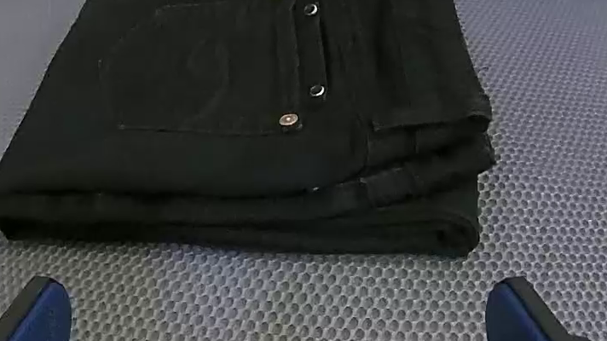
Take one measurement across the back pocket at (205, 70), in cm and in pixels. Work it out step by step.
True size ≈ 11.9 cm
Edge pixels: (100, 82), (298, 61)
Size in the image = sqrt((298 - 100)^2 + (82 - 61)^2) = 199 px
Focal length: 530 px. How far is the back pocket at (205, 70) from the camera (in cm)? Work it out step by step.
Distance from the camera = focal length * true size / size in the image = 530 * 11.9 / 199 = 31.7 cm
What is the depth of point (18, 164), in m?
0.251
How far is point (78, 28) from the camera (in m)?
0.336
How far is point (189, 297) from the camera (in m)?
0.228
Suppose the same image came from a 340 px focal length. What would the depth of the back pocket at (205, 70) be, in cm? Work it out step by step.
Distance from the camera = focal length * true size / size in the image = 340 * 11.9 / 199 = 20.3 cm
